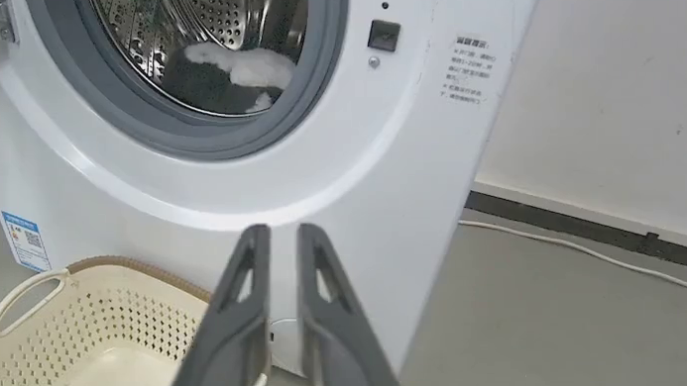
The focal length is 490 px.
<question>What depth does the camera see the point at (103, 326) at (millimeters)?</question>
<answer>633 millimeters</answer>
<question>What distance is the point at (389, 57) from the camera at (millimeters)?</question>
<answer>406 millimeters</answer>
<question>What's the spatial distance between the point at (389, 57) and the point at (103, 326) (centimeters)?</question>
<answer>52.6 centimeters</answer>
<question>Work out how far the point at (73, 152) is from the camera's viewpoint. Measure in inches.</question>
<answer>21.9 inches</answer>
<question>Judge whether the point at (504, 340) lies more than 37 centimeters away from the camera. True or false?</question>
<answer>true</answer>
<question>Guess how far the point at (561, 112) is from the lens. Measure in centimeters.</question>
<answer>91.6 centimeters</answer>
